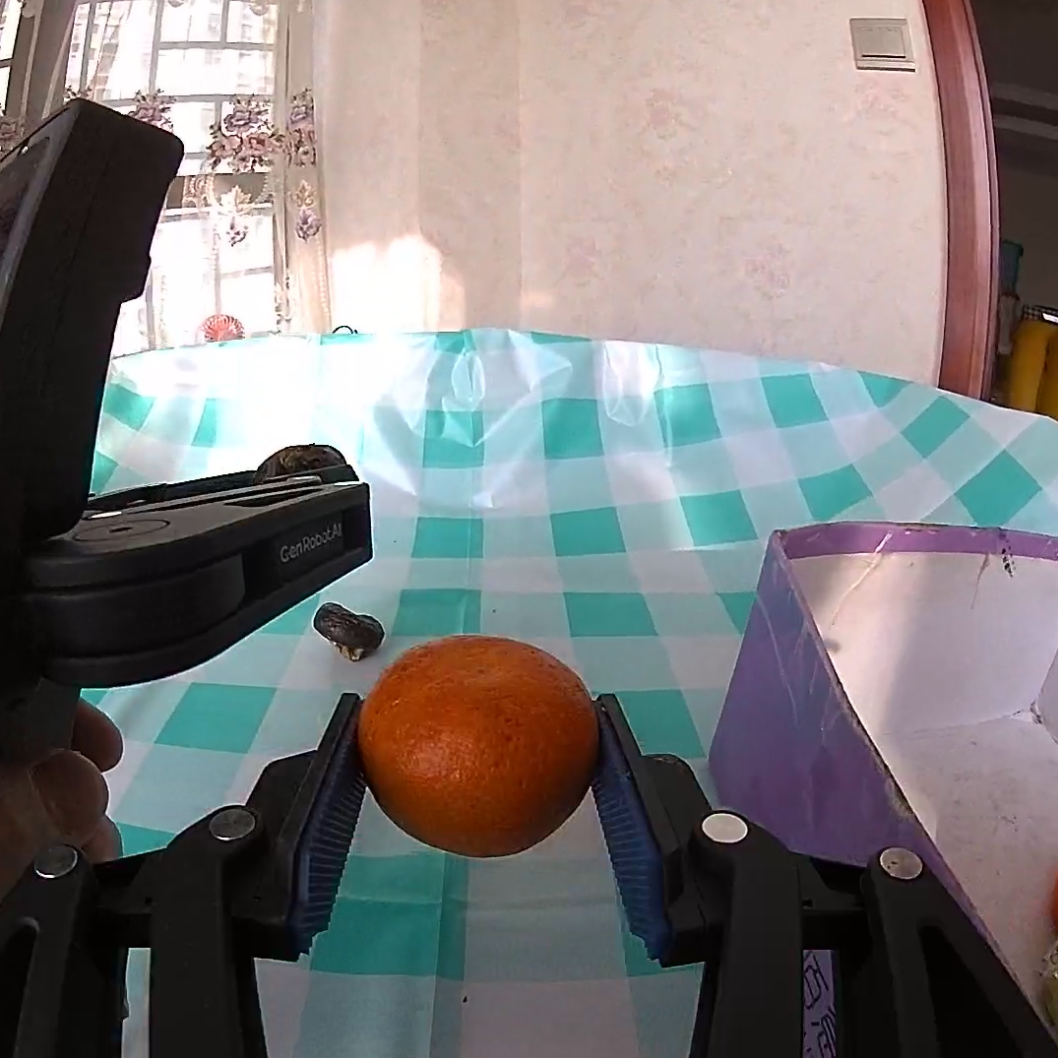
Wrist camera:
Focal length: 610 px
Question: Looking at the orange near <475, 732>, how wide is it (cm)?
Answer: 4.0

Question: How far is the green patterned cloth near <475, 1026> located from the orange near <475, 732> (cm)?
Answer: 14.0

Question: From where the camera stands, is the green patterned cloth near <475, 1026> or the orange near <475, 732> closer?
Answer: orange

